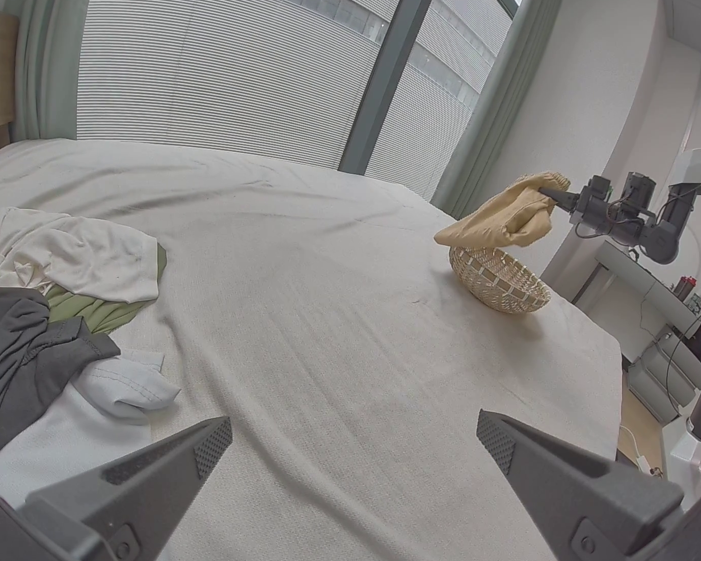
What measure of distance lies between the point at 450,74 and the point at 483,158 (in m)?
0.63

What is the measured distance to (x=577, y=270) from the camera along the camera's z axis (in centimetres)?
181.4

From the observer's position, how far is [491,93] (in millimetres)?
1390

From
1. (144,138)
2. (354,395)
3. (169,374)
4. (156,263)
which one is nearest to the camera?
(169,374)

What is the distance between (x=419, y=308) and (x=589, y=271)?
7.486 ft

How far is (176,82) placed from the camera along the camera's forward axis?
0.78 m

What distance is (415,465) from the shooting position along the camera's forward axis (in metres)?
0.22

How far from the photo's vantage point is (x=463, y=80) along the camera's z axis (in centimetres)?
136.0

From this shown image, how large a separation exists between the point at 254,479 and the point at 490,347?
40.6cm

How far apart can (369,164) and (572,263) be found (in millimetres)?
1899

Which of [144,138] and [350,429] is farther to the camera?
[144,138]

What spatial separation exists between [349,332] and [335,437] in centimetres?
14.3

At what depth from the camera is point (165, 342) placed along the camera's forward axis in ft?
0.75

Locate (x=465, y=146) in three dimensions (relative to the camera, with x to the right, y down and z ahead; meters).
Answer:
(0.772, -0.900, 1.574)

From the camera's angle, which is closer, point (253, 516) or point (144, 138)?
point (253, 516)

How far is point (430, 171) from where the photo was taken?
1696 millimetres

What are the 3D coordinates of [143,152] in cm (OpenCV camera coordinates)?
(-66.5, -41.9, 66.4)

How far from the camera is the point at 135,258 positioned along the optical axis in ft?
0.90

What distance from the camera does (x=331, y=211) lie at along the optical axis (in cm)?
68.5

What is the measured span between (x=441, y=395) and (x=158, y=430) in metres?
0.30

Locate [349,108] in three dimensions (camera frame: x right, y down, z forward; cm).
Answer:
(-0.2, -92.6, 127.1)

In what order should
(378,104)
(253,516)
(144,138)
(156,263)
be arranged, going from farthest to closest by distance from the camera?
(378,104) > (144,138) > (156,263) > (253,516)

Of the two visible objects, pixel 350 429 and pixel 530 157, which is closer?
pixel 350 429
